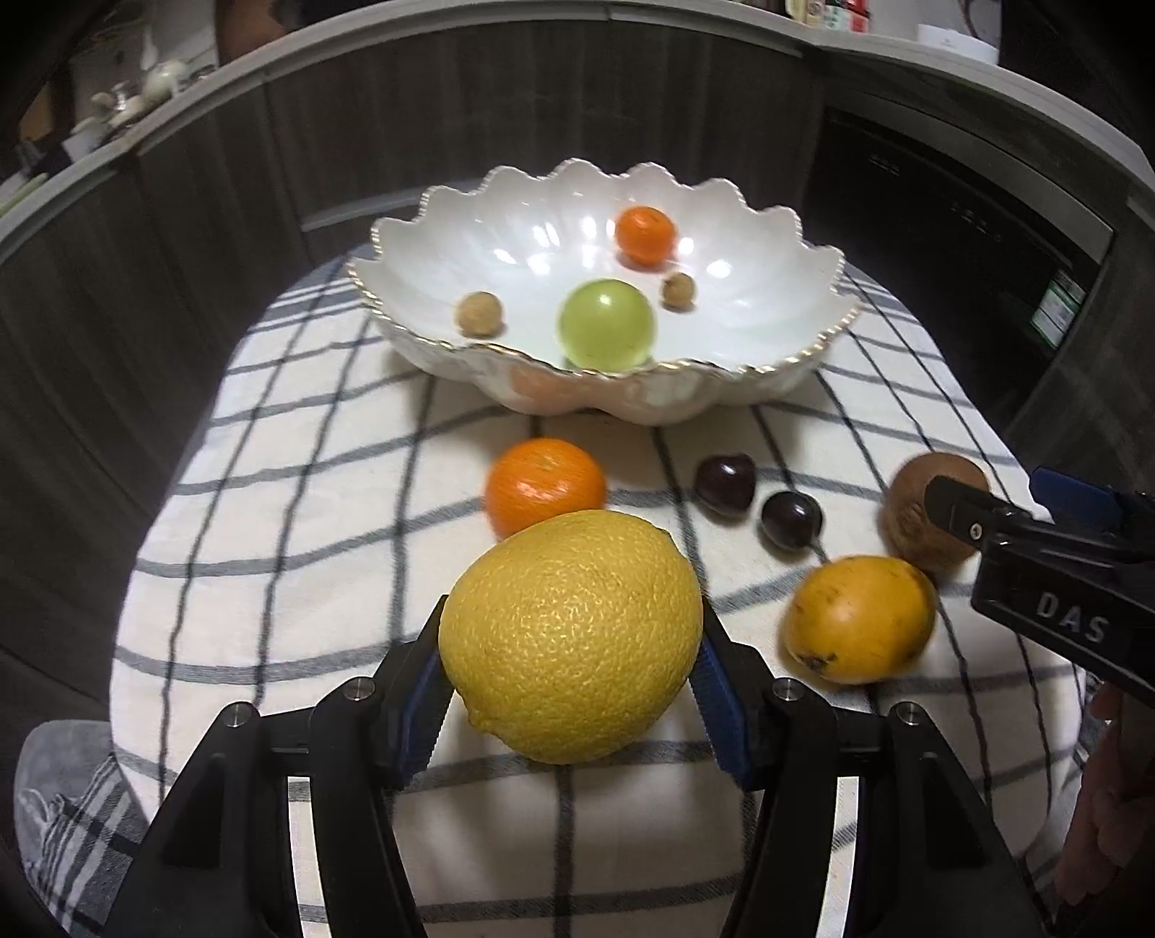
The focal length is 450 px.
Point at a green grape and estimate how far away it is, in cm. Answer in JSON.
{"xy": [607, 317], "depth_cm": 19.1}
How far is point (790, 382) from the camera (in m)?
0.17
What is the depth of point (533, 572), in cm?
8.2
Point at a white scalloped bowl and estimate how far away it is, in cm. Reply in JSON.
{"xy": [527, 239], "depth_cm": 30.2}
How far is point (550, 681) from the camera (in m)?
0.07
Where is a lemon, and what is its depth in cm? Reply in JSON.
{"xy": [571, 633], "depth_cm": 7.4}
